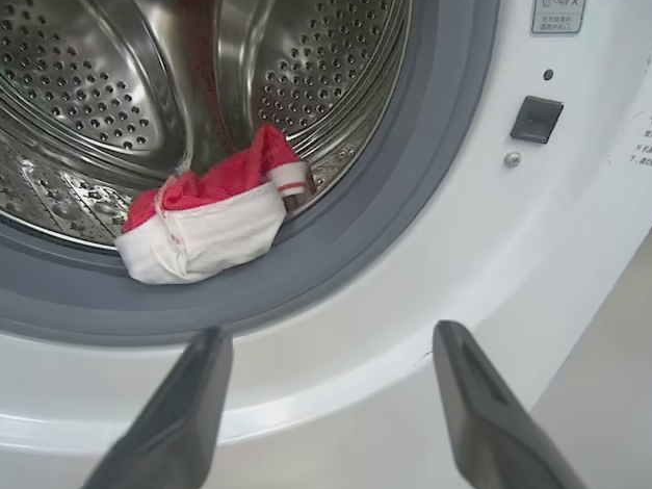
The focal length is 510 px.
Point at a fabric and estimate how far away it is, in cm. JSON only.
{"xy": [204, 223], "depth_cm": 29.2}
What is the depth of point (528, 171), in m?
0.268
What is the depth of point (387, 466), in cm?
38.8
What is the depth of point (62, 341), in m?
0.278
